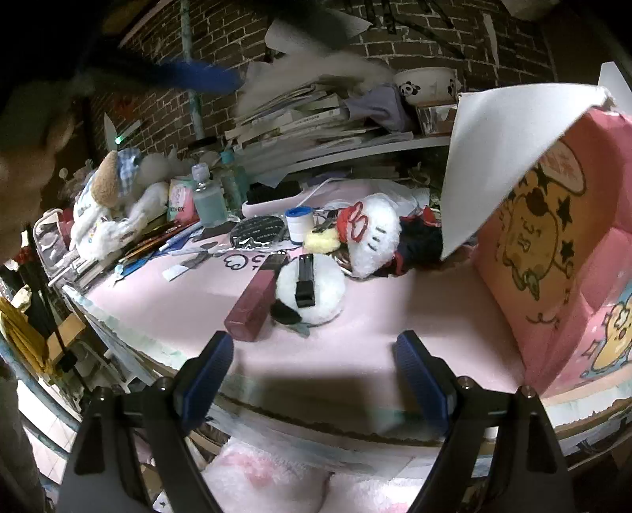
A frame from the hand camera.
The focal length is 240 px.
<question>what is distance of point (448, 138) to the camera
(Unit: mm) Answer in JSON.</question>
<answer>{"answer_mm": 256}</answer>
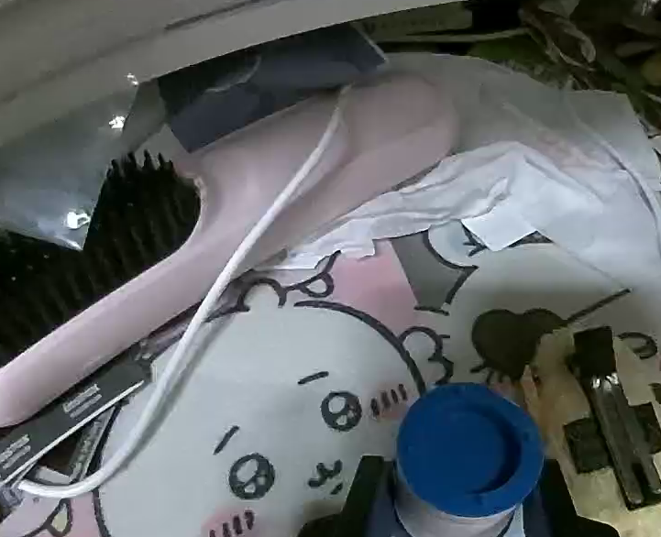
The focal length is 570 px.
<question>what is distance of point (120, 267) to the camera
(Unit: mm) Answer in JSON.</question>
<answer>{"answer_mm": 145}</answer>
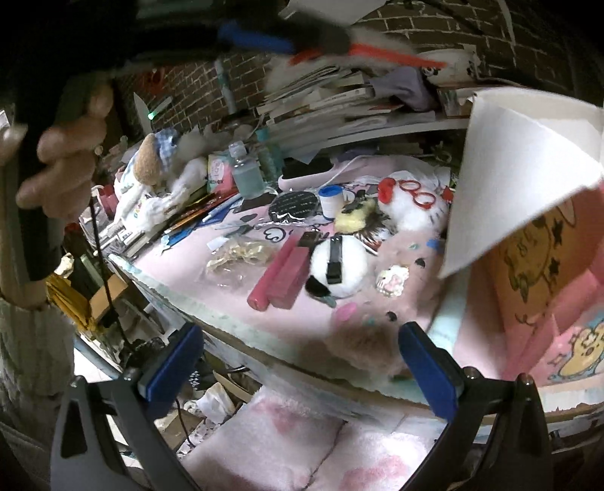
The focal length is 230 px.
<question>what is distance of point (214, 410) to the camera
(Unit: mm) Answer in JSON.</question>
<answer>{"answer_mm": 688}</answer>
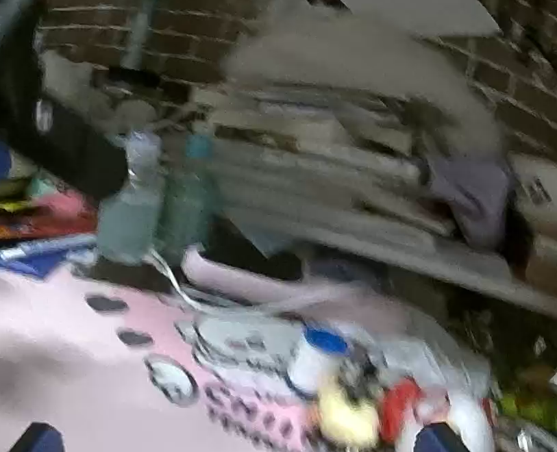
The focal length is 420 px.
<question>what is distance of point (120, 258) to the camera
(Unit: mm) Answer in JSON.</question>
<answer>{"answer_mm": 322}</answer>
